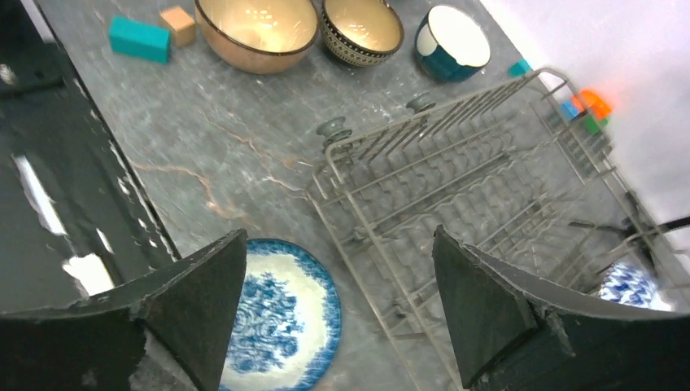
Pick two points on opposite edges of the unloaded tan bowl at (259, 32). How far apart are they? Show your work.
Actual span ≈ 11.4 cm
Opposite edges: (204, 37), (315, 37)
Span in the image = 315 − 204 = 111 px
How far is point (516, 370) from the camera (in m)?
0.079
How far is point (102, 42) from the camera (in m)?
0.349
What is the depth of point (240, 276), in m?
0.139
